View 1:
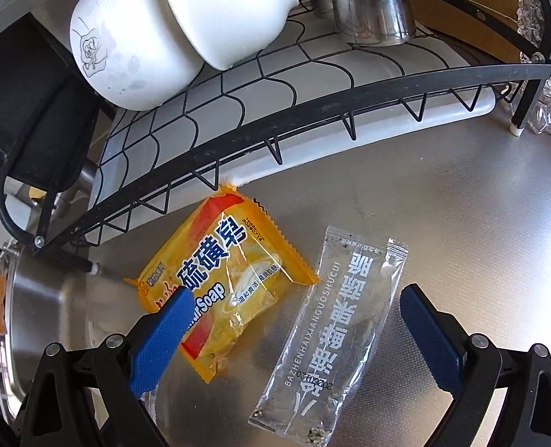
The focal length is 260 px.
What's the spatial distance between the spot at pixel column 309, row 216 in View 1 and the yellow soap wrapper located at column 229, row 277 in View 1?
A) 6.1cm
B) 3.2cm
A)
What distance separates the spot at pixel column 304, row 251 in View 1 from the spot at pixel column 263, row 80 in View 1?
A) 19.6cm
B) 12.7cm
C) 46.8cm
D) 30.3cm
B)
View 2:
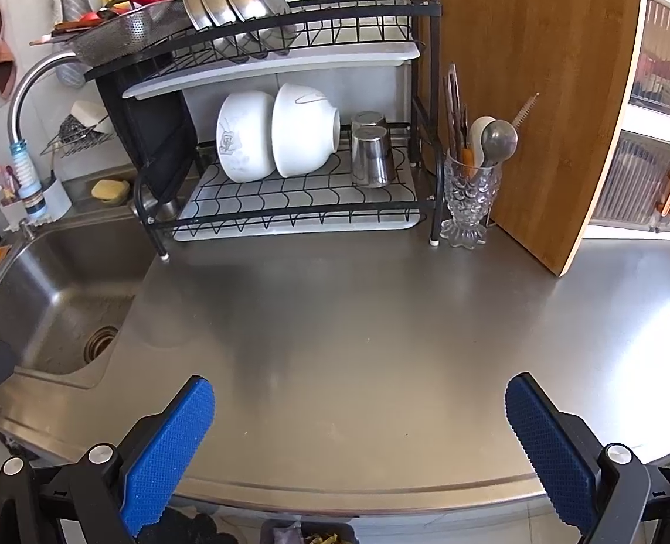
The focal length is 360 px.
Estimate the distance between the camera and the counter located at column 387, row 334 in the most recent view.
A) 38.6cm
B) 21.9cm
A)
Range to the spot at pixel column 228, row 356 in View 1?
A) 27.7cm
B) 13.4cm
B)
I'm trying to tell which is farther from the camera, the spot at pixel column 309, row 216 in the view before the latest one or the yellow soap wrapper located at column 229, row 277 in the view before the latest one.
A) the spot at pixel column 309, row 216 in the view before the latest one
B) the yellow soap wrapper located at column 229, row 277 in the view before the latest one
A)
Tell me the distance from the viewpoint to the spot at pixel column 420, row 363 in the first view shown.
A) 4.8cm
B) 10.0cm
B)
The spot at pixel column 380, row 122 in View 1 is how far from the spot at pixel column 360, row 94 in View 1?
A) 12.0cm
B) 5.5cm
B)
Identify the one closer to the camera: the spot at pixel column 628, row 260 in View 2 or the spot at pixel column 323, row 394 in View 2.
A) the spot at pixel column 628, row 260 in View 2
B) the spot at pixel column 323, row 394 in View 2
B)
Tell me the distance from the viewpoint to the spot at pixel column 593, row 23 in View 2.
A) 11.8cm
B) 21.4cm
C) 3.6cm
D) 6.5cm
B)
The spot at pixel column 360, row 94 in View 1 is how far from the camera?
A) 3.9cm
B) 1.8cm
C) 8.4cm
C)
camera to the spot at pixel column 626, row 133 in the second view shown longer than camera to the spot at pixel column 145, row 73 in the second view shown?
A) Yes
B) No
B)
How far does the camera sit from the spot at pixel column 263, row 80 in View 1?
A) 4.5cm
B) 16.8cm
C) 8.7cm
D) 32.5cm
B)
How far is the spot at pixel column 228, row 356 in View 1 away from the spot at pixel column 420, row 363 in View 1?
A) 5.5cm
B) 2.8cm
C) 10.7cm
C)
